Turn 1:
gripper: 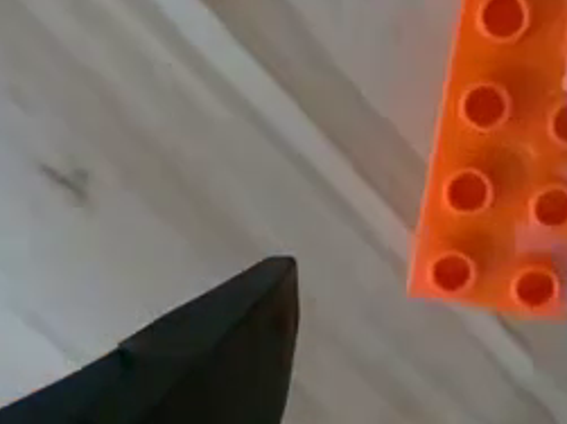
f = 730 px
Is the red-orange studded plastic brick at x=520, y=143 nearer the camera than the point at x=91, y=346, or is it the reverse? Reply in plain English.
I'd say the red-orange studded plastic brick at x=520, y=143.
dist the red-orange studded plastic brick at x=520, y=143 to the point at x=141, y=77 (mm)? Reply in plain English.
My estimate is 82 millimetres.
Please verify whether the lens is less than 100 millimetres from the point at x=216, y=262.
nope
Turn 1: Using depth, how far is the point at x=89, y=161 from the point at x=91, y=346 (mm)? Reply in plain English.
My estimate is 44 millimetres.
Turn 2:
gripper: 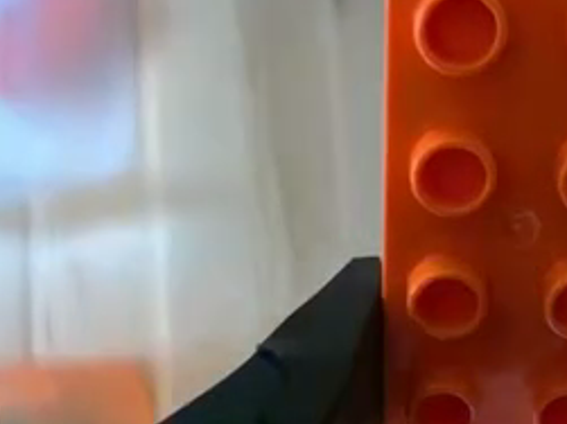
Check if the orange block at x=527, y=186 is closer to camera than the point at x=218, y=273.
yep
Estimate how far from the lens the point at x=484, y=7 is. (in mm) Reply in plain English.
I'd say 71 millimetres.
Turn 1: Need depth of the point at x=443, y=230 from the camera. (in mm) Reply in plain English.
Maybe 132 millimetres.
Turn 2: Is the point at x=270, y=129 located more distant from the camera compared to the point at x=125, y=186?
nope
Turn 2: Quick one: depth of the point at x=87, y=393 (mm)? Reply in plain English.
Looks like 316 millimetres.
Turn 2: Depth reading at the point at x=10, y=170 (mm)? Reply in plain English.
I'd estimate 278 millimetres.
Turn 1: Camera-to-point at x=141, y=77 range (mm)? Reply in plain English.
Estimated at 162 millimetres.
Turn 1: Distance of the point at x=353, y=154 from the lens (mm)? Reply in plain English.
Close to 156 millimetres.
